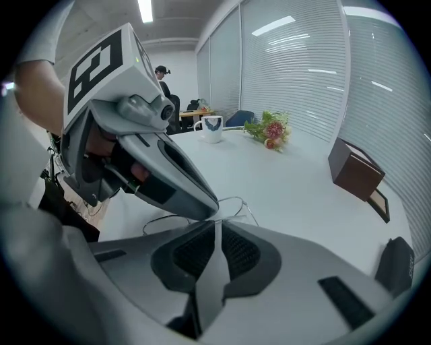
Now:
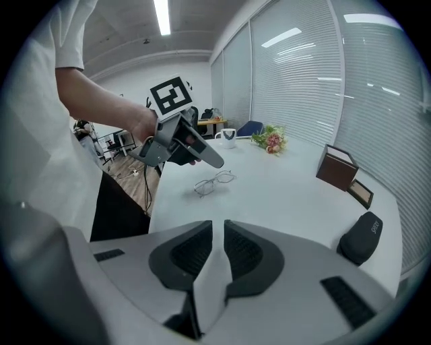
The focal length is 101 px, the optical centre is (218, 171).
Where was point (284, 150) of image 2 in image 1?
[287, 144]
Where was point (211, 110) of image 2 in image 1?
[198, 101]
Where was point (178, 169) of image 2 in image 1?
hidden
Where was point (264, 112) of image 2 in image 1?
[256, 104]
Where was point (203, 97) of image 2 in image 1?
[188, 87]
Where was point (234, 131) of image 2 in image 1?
[220, 118]
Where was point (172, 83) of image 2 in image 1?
moved
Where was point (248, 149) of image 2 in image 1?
[240, 142]
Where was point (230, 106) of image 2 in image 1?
[218, 96]
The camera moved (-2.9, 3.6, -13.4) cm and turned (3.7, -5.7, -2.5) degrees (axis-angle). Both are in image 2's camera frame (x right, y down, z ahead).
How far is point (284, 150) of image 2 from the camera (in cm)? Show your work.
In image 1: (287, 144)
Lens distortion: too large to triangulate
Depth: about 49.3 cm
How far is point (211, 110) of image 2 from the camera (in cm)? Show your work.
In image 1: (198, 101)
Lens distortion: too large to triangulate
Depth: about 297.8 cm
